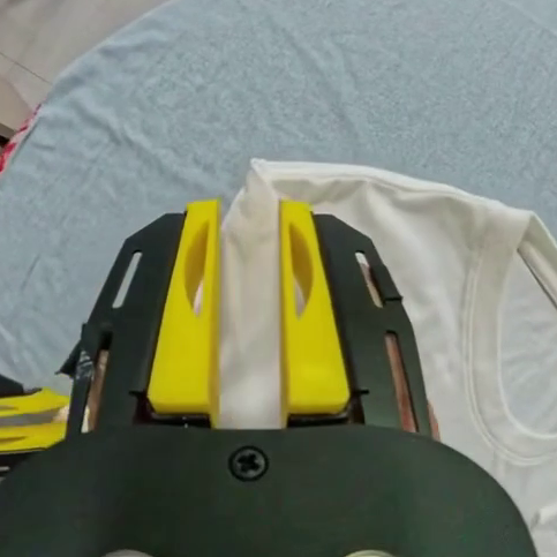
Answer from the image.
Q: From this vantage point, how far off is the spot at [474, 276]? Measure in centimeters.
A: 25.7 centimeters
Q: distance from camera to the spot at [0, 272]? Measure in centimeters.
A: 31.5 centimeters
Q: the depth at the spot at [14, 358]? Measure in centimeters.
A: 31.3 centimeters
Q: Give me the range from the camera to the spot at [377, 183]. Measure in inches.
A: 9.8 inches
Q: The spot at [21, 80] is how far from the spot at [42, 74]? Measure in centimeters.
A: 20.9 centimeters
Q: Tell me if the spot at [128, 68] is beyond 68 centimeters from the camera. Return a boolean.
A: false
